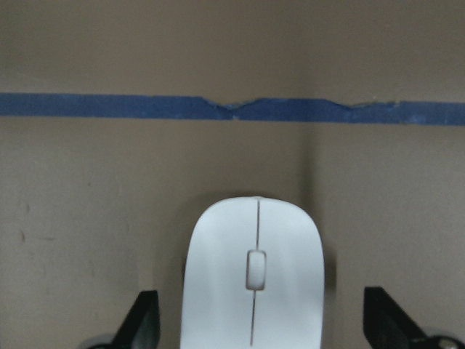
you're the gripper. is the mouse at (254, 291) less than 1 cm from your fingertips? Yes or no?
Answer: No
